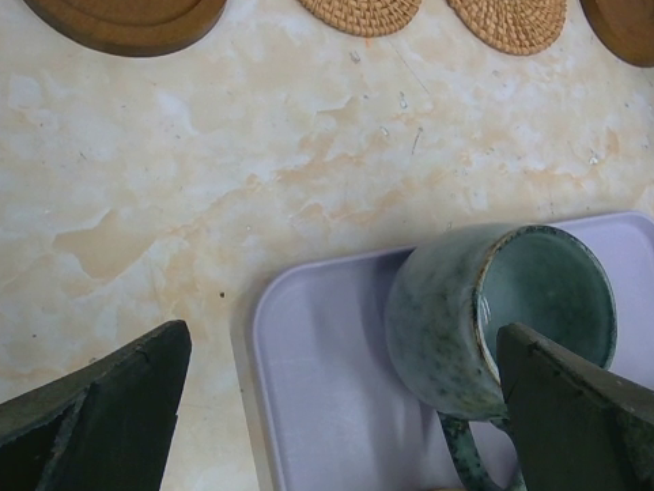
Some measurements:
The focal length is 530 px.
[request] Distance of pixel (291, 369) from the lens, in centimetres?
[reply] Looks like 26.5 cm.
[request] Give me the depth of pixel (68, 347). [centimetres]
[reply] It's about 23.3 cm away.
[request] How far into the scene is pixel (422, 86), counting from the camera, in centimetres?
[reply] Pixel (422, 86) sits about 33.1 cm away.
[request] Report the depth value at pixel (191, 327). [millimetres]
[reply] Estimated at 254 mm.
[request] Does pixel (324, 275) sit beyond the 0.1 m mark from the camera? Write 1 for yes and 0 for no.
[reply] 1
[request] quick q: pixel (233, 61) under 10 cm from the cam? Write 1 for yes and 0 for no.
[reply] 0
